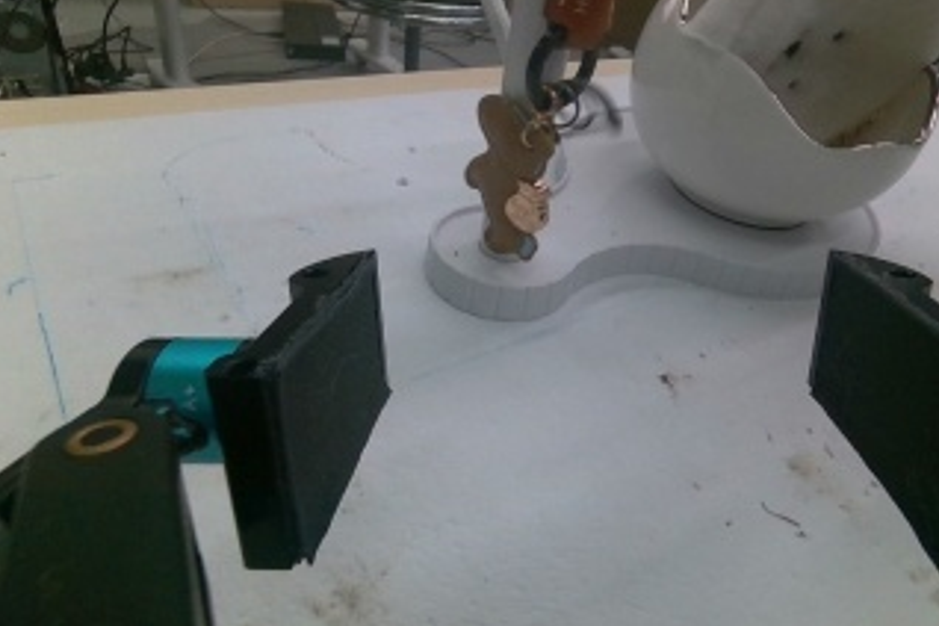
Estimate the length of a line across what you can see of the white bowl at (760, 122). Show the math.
Physical size ≈ 12.3 cm
Edge pixels: (643, 31), (890, 183)
Size in pixels = √((890 - 643)² + (183 - 31)²) = 290 px
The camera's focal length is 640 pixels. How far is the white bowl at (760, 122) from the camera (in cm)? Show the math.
Distance = focal length · physical size / size in pixels = 640 · 12.3 / 290 = 27.1 cm
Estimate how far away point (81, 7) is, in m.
1.956
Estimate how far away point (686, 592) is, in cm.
16.8
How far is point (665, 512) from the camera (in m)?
0.187
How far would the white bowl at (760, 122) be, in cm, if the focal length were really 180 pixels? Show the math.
Distance = focal length · physical size / size in pixels = 180 · 12.3 / 290 = 7.6 cm
